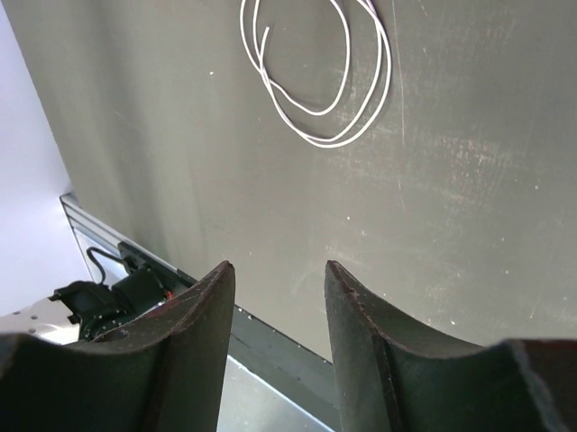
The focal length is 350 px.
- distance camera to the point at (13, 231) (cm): 65
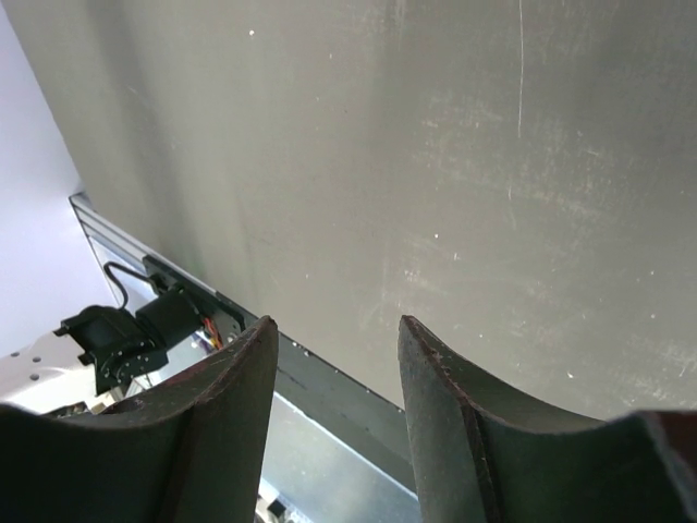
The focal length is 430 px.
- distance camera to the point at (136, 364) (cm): 46
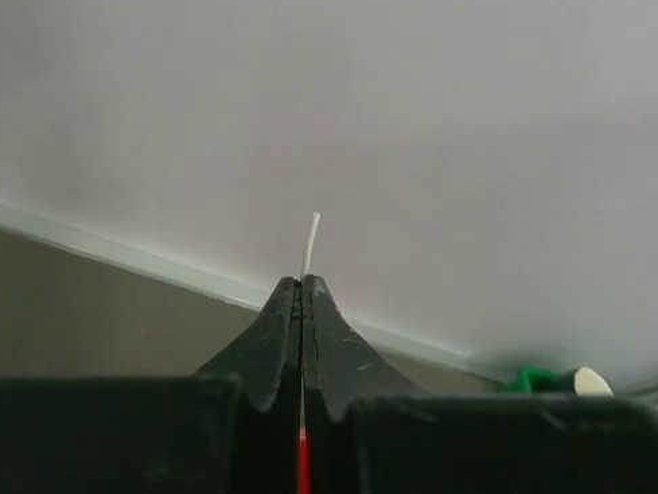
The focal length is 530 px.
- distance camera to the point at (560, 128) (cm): 44
